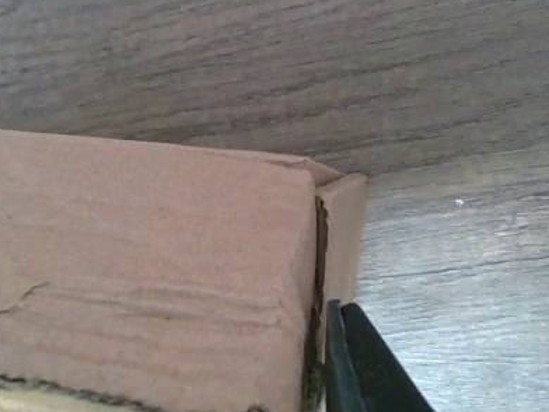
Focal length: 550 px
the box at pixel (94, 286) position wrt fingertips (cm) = left by 3.4 / up by 1.4 / back by 0.4
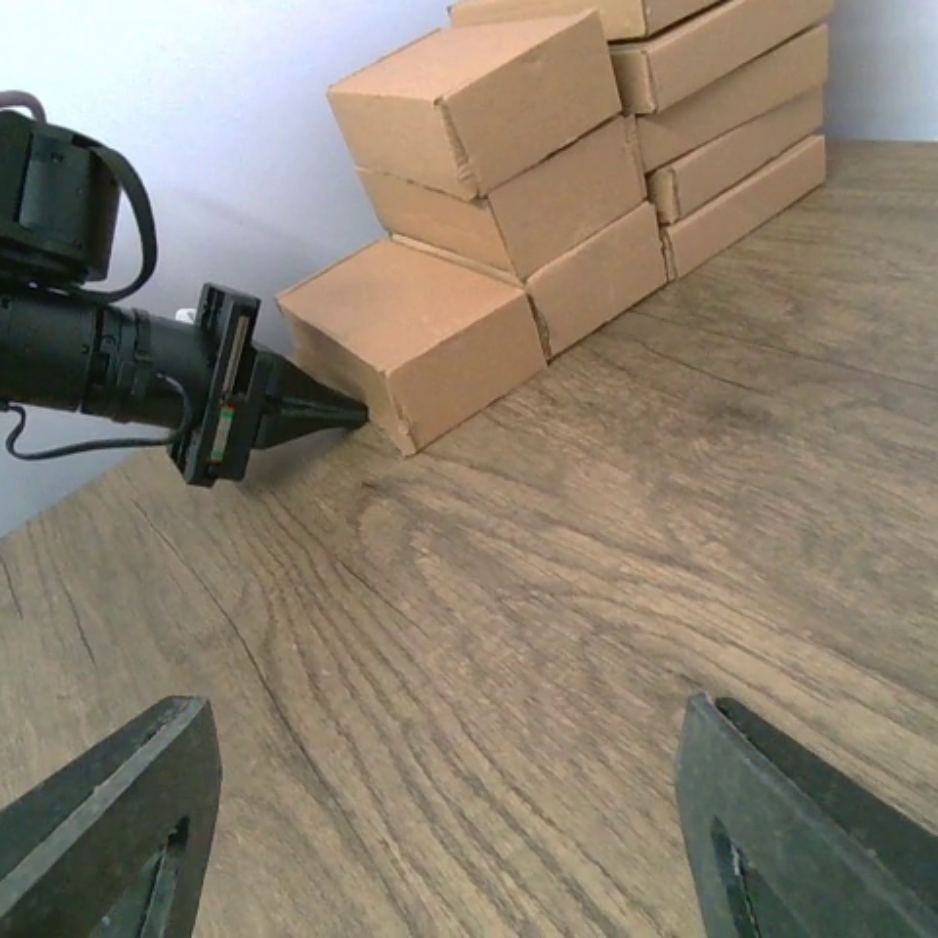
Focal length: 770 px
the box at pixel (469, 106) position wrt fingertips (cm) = right by 1.1 / up by 7.5 / forward by 31.9
